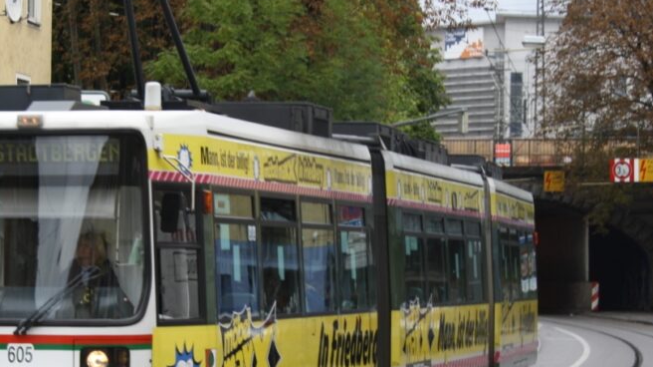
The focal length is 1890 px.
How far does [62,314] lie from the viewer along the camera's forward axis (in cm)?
1337

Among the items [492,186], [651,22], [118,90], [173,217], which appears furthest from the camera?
[651,22]

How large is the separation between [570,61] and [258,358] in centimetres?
5438

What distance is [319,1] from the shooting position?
3338 centimetres

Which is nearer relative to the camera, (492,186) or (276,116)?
(276,116)

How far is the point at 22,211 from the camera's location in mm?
13591

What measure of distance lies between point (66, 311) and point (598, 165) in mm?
55772

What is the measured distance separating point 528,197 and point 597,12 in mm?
39759

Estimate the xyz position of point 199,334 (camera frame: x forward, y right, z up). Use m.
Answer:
(14.06, -0.94, -1.12)

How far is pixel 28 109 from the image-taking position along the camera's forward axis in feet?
46.9

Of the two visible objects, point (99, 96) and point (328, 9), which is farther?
point (328, 9)

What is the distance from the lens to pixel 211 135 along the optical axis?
14.5 meters

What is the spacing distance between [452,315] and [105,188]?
8928 mm

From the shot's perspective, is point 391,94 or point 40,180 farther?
point 391,94

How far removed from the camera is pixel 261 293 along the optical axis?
15.4m

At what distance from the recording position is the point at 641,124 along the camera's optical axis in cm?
6755

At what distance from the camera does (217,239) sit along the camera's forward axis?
14576 mm

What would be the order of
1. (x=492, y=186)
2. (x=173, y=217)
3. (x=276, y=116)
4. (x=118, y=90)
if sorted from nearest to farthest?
(x=173, y=217) → (x=276, y=116) → (x=492, y=186) → (x=118, y=90)

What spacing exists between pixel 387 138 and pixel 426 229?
1.27 meters

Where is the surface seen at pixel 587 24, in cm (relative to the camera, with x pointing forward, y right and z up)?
(6785, 935, 569)

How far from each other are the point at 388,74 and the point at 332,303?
55.8 ft

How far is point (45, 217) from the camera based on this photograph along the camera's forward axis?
44.4 ft

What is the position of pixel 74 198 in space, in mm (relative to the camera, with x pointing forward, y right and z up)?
(13567, -1815, -111)
